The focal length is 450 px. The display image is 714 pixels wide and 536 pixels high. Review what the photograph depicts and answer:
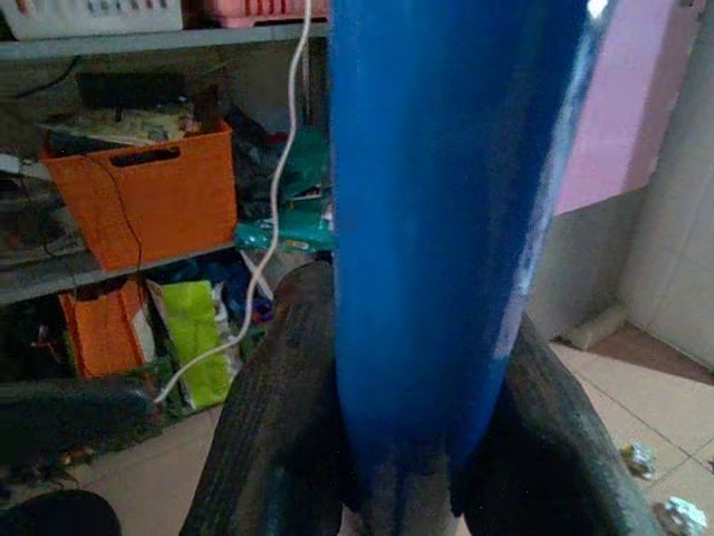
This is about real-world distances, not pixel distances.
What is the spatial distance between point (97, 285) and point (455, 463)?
90.4 cm

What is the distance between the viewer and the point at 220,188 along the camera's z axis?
0.789 m

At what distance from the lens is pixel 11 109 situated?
33.93 inches

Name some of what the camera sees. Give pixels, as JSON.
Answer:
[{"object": "blue handle", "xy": [446, 223]}]

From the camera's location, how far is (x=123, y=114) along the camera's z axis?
82.8 cm

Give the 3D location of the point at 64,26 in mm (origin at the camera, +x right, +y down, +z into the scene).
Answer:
(-413, -332, 624)

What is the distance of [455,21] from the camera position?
0.040 metres

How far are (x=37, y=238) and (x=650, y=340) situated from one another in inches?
54.44

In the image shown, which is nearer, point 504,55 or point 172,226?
point 504,55

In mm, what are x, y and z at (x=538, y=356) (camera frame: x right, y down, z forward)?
(27, 14, 66)

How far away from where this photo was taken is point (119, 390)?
0.513 ft

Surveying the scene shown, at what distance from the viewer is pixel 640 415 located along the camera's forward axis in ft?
3.114

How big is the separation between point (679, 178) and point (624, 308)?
349mm

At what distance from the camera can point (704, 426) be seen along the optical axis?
3.017 ft

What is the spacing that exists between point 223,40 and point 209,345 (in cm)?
57.9

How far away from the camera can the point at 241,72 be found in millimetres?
998

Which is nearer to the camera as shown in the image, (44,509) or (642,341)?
(44,509)
